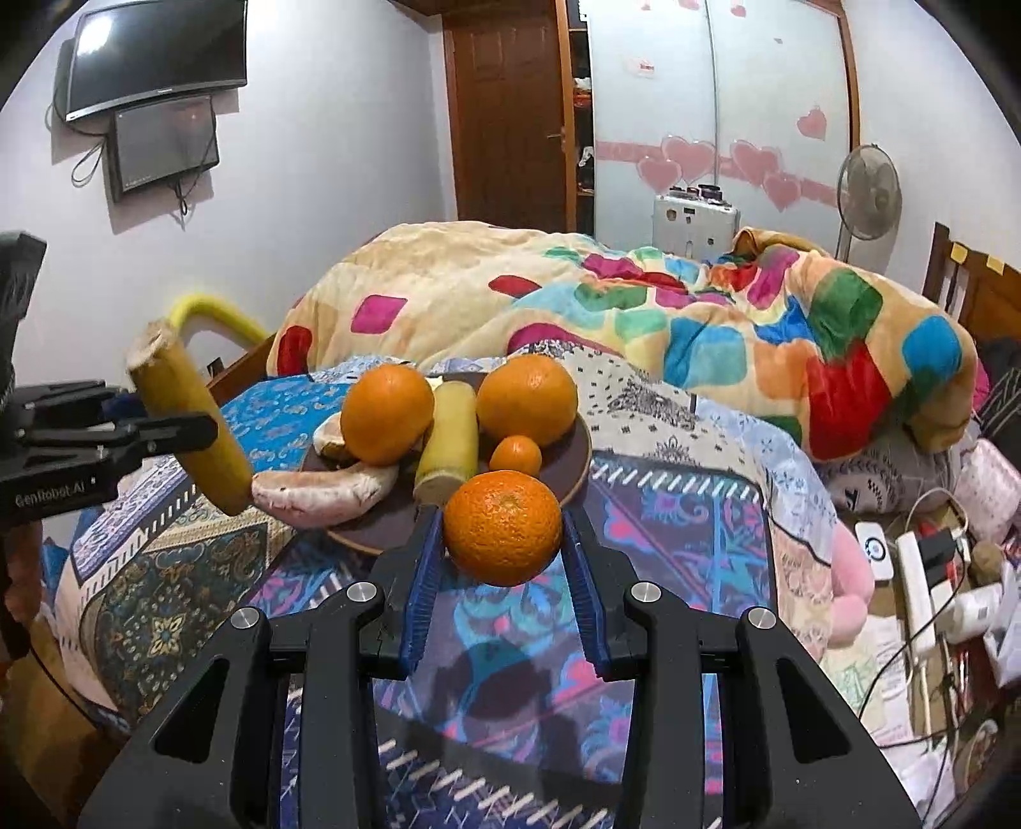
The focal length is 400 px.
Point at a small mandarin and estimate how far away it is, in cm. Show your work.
Location: (515, 454)
Edge pixels: (493, 451), (542, 458)
Span in the image = √((542 - 493)² + (458 - 451)²) = 49 px
Physical span ≈ 2.8 cm
Distance from the camera = focal length · physical span / span in the image = 400 · 2.8 / 49 = 22.9 cm
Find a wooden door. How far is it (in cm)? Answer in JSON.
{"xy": [505, 109], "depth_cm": 196.6}
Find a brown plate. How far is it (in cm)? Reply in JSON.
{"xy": [575, 469], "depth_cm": 22.8}
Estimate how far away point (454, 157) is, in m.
2.263
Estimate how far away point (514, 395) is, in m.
0.239
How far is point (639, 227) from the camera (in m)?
1.694
